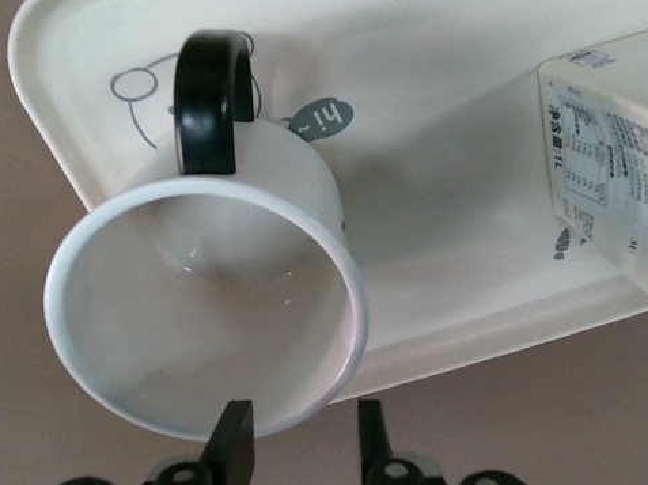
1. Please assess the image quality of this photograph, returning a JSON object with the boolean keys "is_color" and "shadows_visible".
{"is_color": true, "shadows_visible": true}
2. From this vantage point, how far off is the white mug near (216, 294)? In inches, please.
9 in
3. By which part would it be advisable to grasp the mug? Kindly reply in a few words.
By its black handle.
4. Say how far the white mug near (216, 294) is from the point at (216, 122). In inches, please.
4 in
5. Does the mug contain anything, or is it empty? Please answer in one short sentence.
The mug is empty.
